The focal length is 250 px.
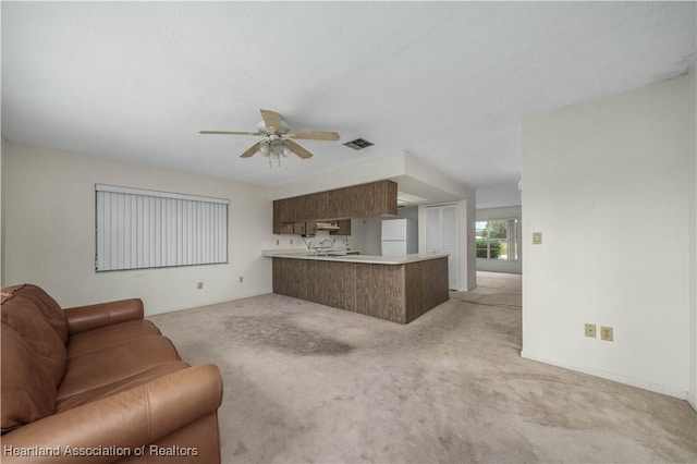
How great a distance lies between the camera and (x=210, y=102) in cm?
215

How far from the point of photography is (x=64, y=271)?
332 cm

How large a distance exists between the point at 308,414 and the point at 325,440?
26cm

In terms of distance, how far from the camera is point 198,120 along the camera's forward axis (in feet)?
8.07

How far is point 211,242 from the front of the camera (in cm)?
477

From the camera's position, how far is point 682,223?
6.11 feet

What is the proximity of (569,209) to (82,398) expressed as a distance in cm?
355

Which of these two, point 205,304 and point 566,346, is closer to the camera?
point 566,346

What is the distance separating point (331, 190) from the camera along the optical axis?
14.4 ft

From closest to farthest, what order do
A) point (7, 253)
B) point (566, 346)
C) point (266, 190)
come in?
point (566, 346)
point (7, 253)
point (266, 190)

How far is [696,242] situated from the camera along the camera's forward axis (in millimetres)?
1742

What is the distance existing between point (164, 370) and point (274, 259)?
4.35 meters

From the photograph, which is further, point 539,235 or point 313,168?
point 313,168

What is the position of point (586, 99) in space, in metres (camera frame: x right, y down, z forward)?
(2.05, -1.14, 2.18)

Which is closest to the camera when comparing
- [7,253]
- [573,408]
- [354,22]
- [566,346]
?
[354,22]

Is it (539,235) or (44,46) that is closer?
(44,46)

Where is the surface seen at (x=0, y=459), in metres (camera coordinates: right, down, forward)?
(-0.97, 0.64, 0.71)

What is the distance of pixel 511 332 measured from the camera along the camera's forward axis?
3119 millimetres

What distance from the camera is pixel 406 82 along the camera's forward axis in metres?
1.91

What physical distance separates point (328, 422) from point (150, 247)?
4016 millimetres

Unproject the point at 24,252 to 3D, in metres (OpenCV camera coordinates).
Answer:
(-3.91, 0.24, 3.06)

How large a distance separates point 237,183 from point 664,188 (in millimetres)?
5659

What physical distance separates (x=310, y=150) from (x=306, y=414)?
110 inches
